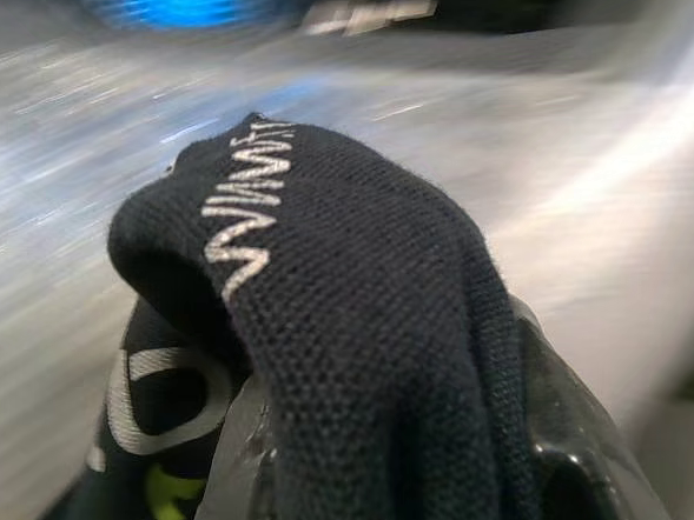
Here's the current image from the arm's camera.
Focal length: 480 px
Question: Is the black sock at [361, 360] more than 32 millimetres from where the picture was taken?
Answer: yes

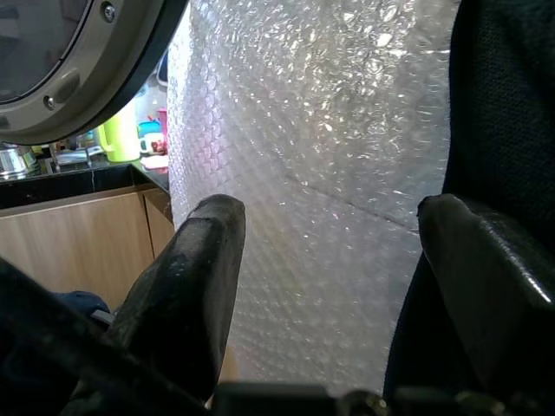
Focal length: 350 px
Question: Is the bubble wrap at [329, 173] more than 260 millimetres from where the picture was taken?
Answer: no

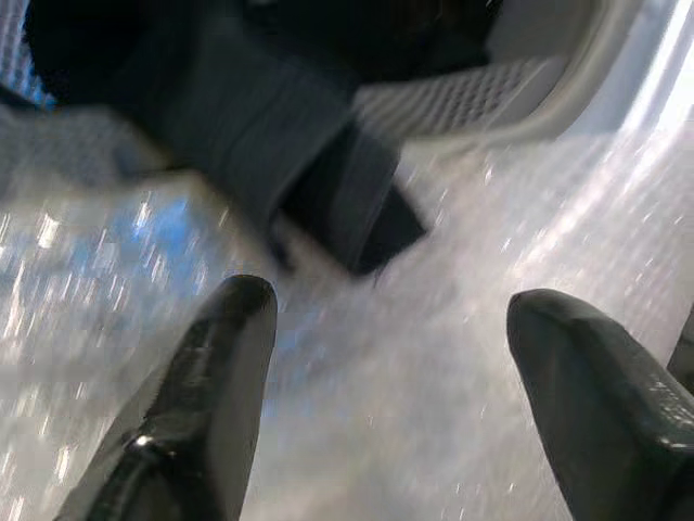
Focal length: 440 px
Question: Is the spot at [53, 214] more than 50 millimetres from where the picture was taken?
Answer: yes

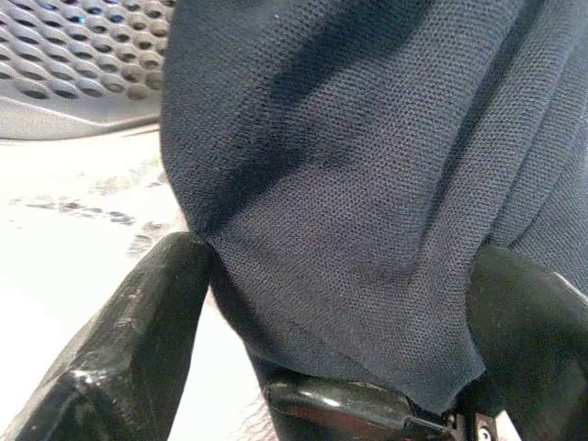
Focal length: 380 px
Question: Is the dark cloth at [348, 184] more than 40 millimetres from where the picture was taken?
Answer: yes

